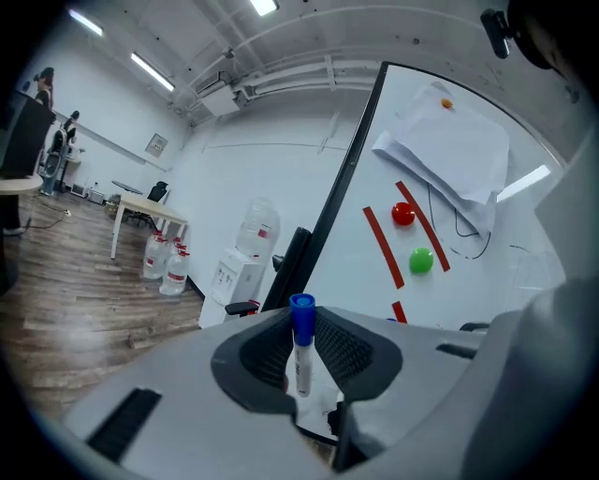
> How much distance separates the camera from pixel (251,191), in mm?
1496
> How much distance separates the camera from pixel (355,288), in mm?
158
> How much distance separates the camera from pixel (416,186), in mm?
152
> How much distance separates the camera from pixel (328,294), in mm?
165
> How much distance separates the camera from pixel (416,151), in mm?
143
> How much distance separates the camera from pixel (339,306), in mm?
159
